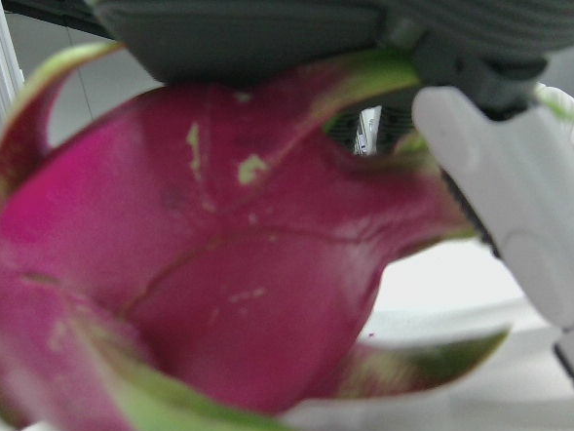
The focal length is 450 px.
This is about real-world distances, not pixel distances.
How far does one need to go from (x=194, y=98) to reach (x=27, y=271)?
5.2 centimetres

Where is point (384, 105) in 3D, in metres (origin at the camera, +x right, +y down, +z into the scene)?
(0.021, -0.023, 0.096)

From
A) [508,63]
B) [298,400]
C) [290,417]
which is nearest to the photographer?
[508,63]

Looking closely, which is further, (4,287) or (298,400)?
(298,400)

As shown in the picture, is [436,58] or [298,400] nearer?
[436,58]

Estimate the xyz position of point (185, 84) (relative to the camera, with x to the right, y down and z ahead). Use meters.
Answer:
(-0.022, -0.028, 0.096)

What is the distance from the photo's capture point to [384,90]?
0.086 meters

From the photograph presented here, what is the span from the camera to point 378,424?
17.2 centimetres

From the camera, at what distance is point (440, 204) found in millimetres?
109

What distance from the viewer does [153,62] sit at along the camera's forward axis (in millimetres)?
92

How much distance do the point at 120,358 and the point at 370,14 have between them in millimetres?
83

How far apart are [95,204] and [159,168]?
0.052 feet

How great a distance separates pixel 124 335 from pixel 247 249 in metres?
0.033

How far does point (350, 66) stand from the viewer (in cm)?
8.7

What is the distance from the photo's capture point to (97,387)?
9.6 centimetres

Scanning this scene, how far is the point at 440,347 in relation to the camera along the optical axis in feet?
0.516

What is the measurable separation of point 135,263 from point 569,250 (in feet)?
0.262

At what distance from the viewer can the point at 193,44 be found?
0.279ft

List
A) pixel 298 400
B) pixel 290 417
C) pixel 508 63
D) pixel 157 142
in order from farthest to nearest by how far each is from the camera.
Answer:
pixel 290 417, pixel 298 400, pixel 157 142, pixel 508 63

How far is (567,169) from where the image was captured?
0.233 feet

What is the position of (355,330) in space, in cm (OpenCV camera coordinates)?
(1.8, 3.0, 11.7)
